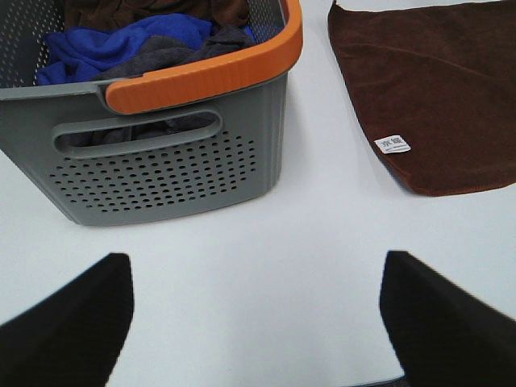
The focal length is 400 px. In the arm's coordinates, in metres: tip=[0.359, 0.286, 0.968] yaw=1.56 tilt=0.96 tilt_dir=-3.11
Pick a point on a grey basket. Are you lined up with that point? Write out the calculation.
Grey basket: pixel (221, 164)
Spot straight below the gripper: (267, 386)
Error right in the picture ≈ -0.038 m
Error up in the picture ≈ 0.164 m
Picture right, in the arm's axes = (cos(yaw), sin(yaw)) = (cos(1.56), sin(1.56)) = (0.011, 1.000)
Picture up, in the arm's axes = (-sin(yaw), cos(yaw)) = (-1.000, 0.011)
Move = error right × picture right + error up × picture up = -0.038 × (0.011, 1.000) + 0.164 × (-1.000, 0.011) = (-0.164, -0.036) m
Target = tip + move = (0.359, 0.286) + (-0.164, -0.036) = (0.195, 0.250) m
Distance to move = √((-0.164)² + (-0.036)²) = 0.168 m
Lined up (within 0.02 m)? 0.168 ≥ 0.02, so no
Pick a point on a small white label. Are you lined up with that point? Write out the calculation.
Small white label: pixel (393, 144)
Spot straight below the gripper: (267, 386)
Error right in the picture ≈ 0.145 m
Error up in the picture ≈ 0.243 m
Picture right, in the arm's axes = (cos(yaw), sin(yaw)) = (cos(1.56), sin(1.56)) = (0.011, 1.000)
Picture up, in the arm's axes = (-sin(yaw), cos(yaw)) = (-1.000, 0.011)
Move = error right × picture right + error up × picture up = 0.145 × (0.011, 1.000) + 0.243 × (-1.000, 0.011) = (-0.241, 0.148) m
Target = tip + move = (0.359, 0.286) + (-0.241, 0.148) = (0.118, 0.434) m
Distance to move = √((-0.241)² + 0.148²) = 0.283 m
Lined up (within 0.02 m)? 0.283 ≥ 0.02, so no
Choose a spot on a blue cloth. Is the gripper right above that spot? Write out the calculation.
Blue cloth: pixel (83, 52)
Spot straight below the gripper: (267, 386)
Error right in the picture ≈ -0.193 m
Error up in the picture ≈ 0.314 m
Picture right, in the arm's axes = (cos(yaw), sin(yaw)) = (cos(1.56), sin(1.56)) = (0.011, 1.000)
Picture up, in the arm's axes = (-sin(yaw), cos(yaw)) = (-1.000, 0.011)
Move = error right × picture right + error up × picture up = -0.193 × (0.011, 1.000) + 0.314 × (-1.000, 0.011) = (-0.316, -0.190) m
Target = tip + move = (0.359, 0.286) + (-0.316, -0.190) = (0.043, 0.096) m
Distance to move = √((-0.316)² + (-0.190)²) = 0.369 m
Lined up (within 0.02 m)? 0.369 ≥ 0.02, so no
